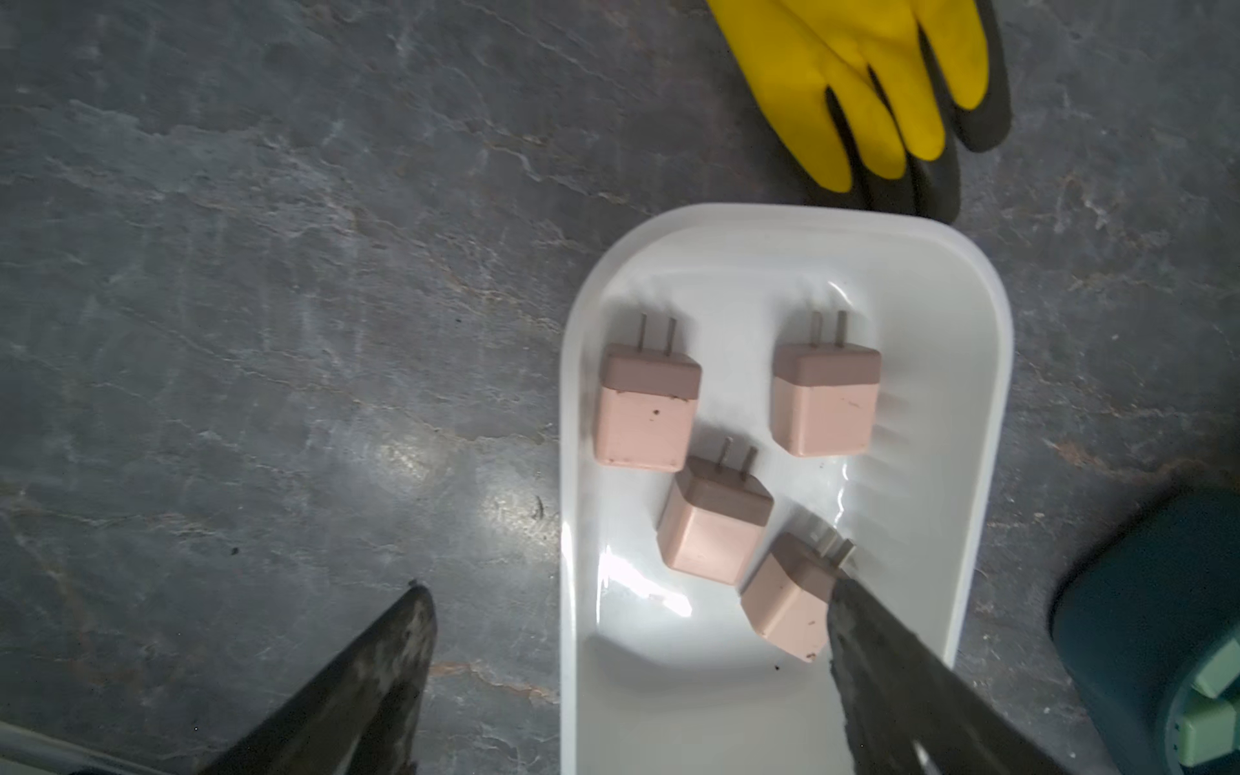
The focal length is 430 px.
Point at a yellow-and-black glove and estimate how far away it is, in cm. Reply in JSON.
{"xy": [863, 73], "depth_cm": 17.6}
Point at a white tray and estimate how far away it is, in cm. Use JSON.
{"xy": [682, 695], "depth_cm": 23.3}
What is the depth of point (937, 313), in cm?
17.5
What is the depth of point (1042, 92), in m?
0.210
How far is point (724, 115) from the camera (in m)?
0.189
